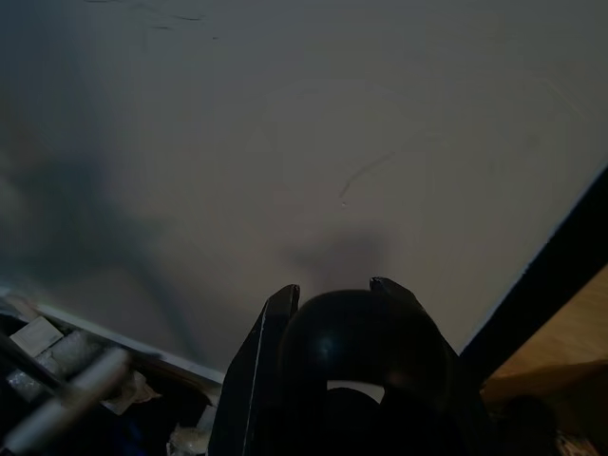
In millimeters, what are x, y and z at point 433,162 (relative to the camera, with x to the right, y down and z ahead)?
(88, -40, 258)

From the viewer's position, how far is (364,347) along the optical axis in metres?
0.066

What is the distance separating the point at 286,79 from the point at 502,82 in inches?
5.03

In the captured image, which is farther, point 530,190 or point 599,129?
point 530,190

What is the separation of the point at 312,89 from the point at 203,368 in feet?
1.864

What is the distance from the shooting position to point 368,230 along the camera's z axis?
0.317 m

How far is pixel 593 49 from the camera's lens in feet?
0.615

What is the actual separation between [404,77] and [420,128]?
3.5cm

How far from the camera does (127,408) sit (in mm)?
709

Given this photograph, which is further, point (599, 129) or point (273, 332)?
point (599, 129)

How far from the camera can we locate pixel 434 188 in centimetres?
27.1

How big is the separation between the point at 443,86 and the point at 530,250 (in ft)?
0.471

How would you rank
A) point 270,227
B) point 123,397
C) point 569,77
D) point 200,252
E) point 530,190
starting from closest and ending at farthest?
1. point 569,77
2. point 530,190
3. point 270,227
4. point 200,252
5. point 123,397

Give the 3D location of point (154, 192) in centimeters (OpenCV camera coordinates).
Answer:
(-14.6, -3.0, 38.2)

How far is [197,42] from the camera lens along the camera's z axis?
256mm

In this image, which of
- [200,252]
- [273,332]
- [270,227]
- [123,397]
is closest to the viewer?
[273,332]

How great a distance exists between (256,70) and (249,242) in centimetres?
17.6

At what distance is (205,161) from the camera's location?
32.9cm

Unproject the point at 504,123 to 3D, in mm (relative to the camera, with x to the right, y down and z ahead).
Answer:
(119, -58, 225)

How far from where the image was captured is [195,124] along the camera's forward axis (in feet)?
1.000

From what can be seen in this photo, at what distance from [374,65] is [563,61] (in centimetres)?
9.6

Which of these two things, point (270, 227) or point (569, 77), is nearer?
point (569, 77)

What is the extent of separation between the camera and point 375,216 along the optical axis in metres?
0.305
